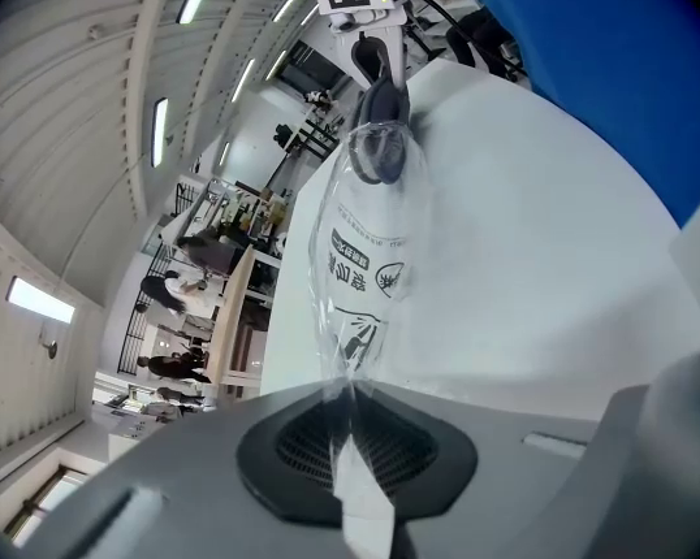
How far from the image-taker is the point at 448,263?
0.176m

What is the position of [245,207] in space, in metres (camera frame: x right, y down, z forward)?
(-2.445, -1.716, 4.140)

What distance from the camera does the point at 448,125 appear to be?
0.773ft

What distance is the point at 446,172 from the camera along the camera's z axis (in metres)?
0.214

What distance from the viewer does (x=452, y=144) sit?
221mm

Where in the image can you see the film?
[368,255]

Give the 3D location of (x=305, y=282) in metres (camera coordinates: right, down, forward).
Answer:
(-0.093, 0.006, 0.398)

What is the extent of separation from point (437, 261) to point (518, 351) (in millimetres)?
106

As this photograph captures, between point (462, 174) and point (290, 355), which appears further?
point (290, 355)

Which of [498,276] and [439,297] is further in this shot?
[439,297]

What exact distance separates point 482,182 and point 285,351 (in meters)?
0.405

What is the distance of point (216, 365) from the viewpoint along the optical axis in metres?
1.042

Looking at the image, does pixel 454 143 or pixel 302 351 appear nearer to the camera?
pixel 454 143

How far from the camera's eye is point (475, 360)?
13.0 cm

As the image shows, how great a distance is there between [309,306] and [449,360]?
0.851 ft

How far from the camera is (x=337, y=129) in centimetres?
374.4

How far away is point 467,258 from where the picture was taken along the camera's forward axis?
0.164 meters

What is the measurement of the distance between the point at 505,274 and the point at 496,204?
7.2 centimetres
